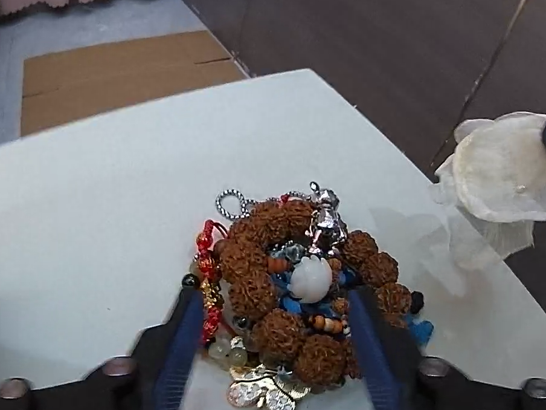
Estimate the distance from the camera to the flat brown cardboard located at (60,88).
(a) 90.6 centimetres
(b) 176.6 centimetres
a

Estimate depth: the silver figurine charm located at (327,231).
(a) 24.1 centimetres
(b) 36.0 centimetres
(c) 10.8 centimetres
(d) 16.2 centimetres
d

